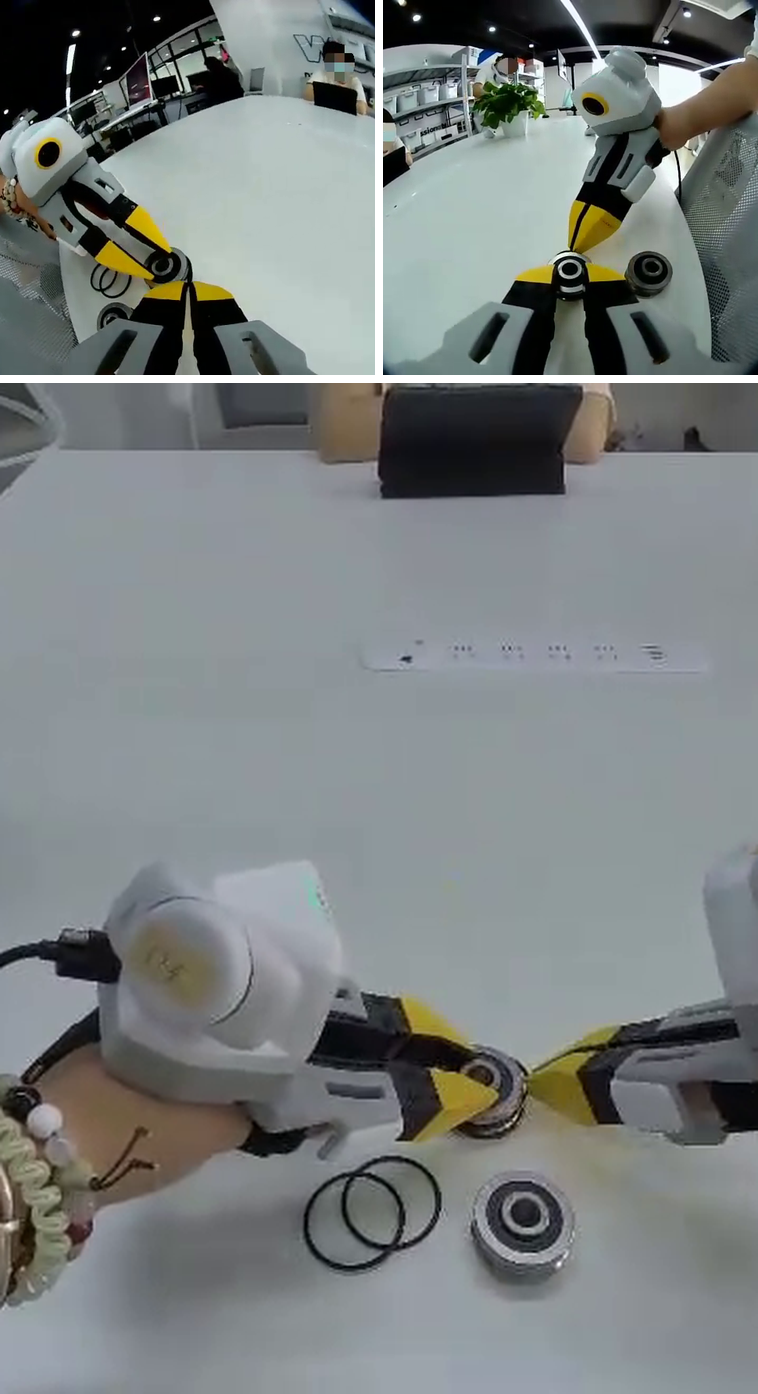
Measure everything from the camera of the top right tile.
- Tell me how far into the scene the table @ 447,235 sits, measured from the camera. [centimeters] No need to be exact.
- approx. 18 centimeters
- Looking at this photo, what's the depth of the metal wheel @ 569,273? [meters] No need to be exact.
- approx. 0.12 meters
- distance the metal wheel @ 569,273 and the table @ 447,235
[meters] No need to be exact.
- approx. 0.18 meters
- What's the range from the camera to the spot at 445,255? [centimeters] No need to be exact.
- approx. 14 centimeters
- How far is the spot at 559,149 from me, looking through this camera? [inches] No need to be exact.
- approx. 20 inches
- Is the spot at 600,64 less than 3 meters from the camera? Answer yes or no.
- no
